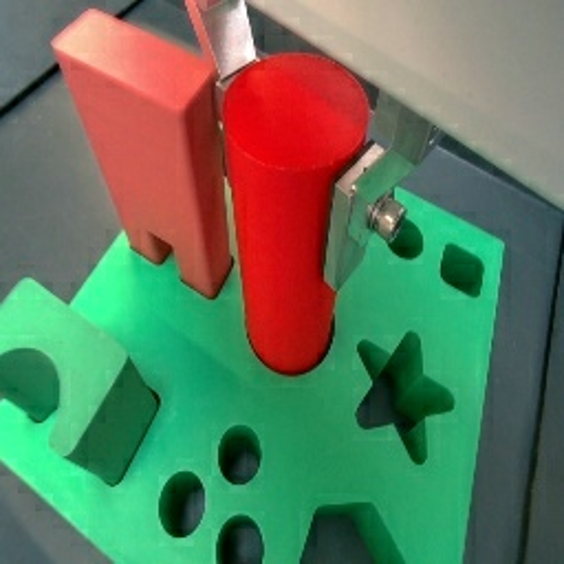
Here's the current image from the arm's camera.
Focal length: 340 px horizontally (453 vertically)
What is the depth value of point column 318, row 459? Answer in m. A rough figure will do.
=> 0.17
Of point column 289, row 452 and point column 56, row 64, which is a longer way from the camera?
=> point column 56, row 64
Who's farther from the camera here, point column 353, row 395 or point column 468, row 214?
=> point column 468, row 214
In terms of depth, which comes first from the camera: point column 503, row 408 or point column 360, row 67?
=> point column 360, row 67
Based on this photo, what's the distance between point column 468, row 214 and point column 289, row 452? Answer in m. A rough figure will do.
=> 0.24
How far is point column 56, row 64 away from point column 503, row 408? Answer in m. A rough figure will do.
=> 0.49
